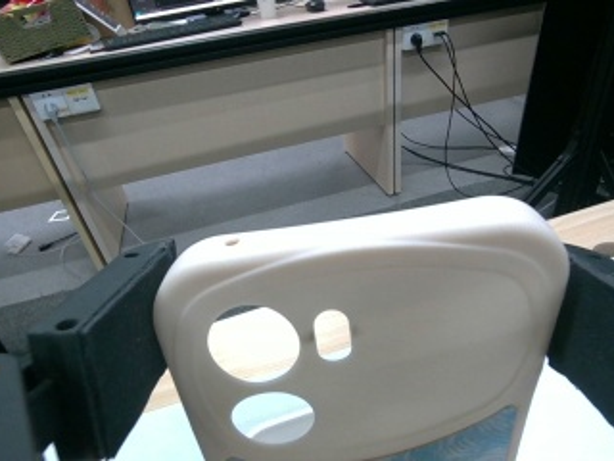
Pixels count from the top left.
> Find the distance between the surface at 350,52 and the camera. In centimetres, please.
about 145.1 cm
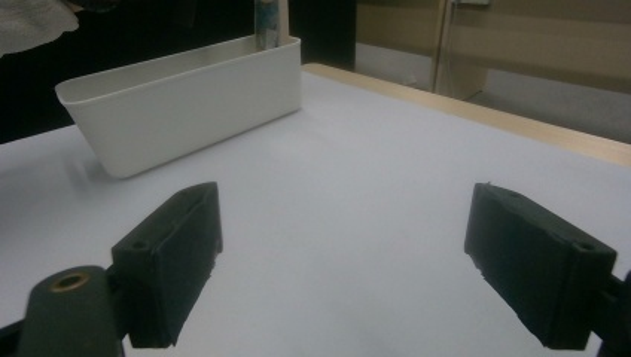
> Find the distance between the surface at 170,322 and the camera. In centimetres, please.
about 6.7 cm
